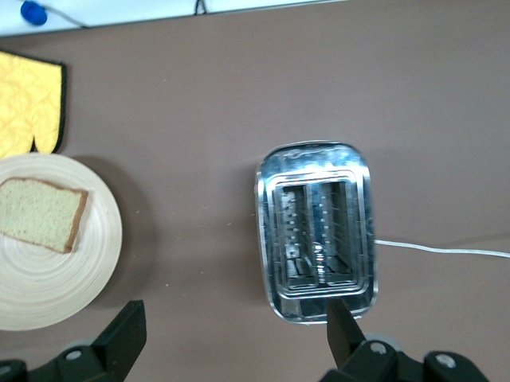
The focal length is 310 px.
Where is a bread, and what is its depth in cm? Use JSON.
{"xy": [41, 212], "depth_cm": 56.7}
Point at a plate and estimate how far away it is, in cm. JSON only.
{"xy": [46, 286], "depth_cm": 59.3}
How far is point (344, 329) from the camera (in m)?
0.119
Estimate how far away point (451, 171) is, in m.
0.587
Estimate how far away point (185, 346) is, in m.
0.605
